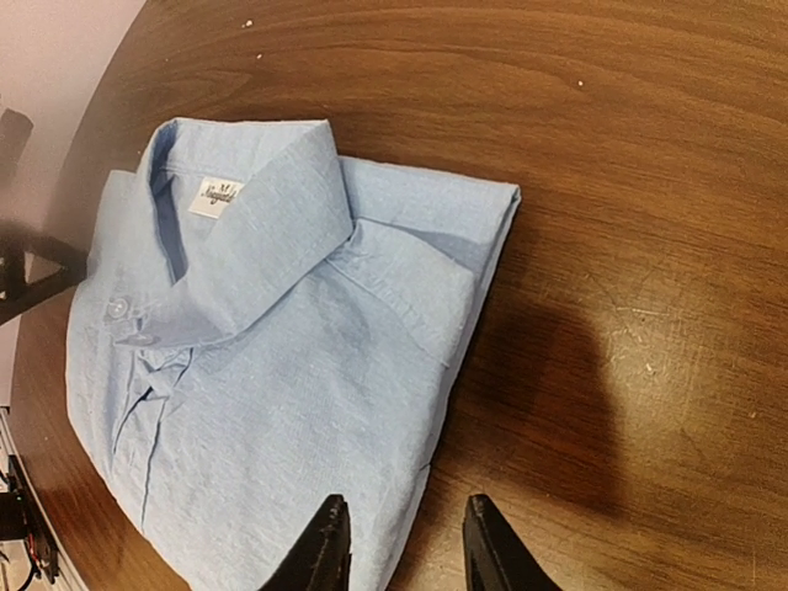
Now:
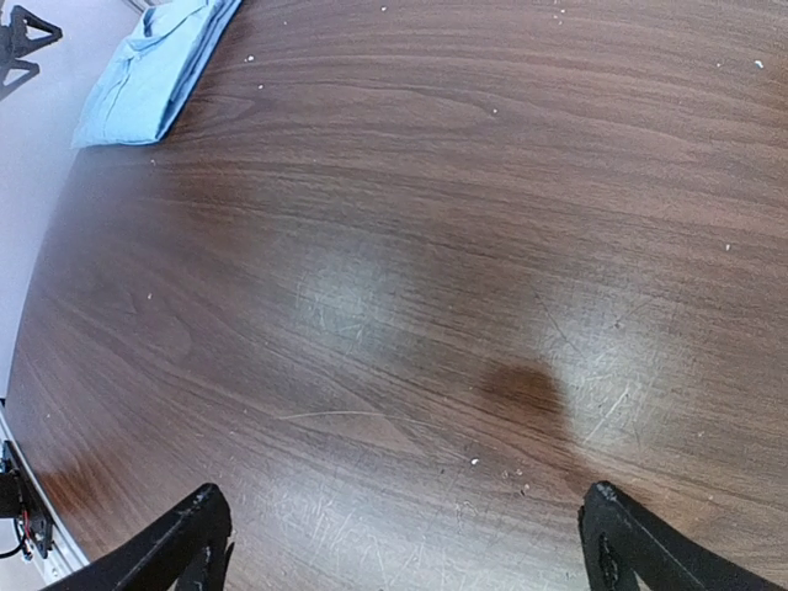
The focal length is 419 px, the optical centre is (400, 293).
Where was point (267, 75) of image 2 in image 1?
[268, 42]
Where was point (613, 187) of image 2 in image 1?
[751, 207]
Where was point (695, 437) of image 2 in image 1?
out of view
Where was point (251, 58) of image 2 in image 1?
[250, 23]
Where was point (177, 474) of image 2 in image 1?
hidden
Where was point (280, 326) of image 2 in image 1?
hidden
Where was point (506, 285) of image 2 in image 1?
[606, 349]
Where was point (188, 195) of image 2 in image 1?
hidden
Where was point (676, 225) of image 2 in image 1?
out of view
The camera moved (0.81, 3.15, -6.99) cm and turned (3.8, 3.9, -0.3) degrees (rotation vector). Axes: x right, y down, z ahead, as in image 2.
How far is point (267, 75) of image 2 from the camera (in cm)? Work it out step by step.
In image 1: (268, 42)
Lens distortion: too large to triangulate
Estimated depth ≈ 31.7 cm
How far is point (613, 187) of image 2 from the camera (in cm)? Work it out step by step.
In image 1: (751, 207)
Lens distortion: too large to triangulate
Estimated depth ≈ 18.9 cm
